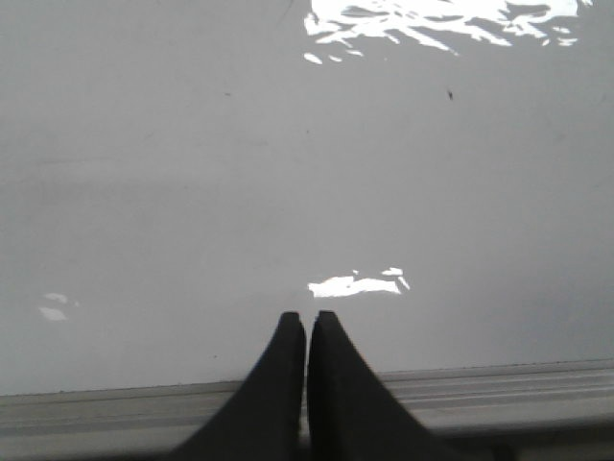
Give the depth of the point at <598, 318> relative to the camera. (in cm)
It's 17.5 centimeters away.
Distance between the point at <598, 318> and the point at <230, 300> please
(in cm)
roughly 13.4 centimeters
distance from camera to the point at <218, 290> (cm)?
It's roughly 17.0 centimeters from the lens.
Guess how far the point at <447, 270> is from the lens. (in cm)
Somewhere near 17.5 centimeters.
